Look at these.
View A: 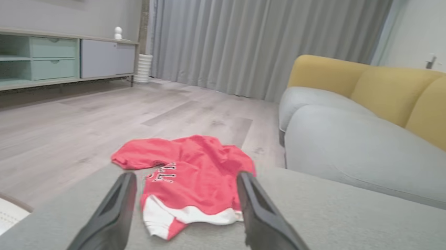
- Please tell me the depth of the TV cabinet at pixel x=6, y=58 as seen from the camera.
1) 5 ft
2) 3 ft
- 1
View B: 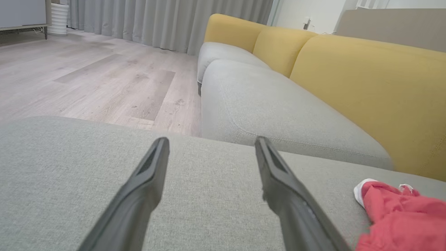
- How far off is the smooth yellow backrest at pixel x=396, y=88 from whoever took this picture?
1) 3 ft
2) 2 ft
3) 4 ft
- 1
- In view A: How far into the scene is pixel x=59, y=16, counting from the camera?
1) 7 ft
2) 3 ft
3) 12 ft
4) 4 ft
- 1
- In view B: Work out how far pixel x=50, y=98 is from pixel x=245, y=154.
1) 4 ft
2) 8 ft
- 1
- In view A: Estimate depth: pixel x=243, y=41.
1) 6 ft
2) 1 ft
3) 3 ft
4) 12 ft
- 4
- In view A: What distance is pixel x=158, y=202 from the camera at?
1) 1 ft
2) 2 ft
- 1
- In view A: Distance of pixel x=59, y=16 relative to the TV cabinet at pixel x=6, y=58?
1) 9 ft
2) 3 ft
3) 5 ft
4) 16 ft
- 2
